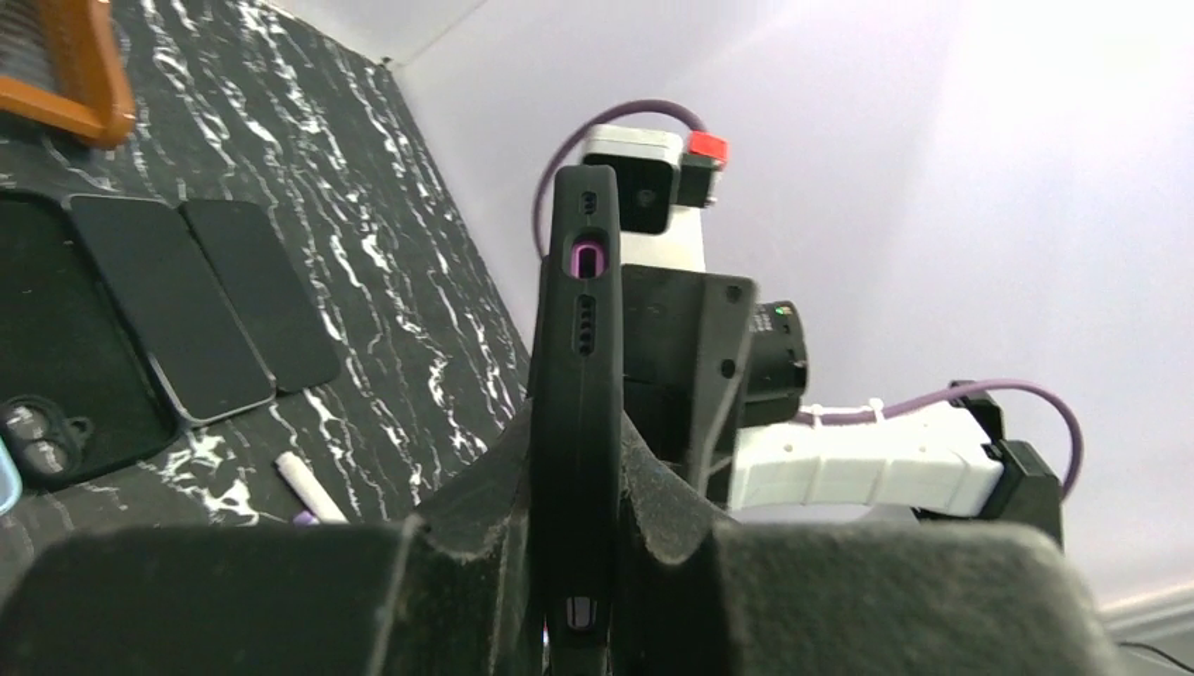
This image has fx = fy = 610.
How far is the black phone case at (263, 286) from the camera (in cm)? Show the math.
Real size: about 14.8 cm
Edge pixels: (217, 201), (318, 385)
Apparent size = sqrt((318 - 217)^2 + (385 - 201)^2) = 210 px
Depth = focal length * real size / apparent size = 610 * 14.8 / 210 = 43.0 cm
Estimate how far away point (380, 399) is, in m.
0.501
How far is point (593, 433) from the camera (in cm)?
9.1
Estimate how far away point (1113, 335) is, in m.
0.645
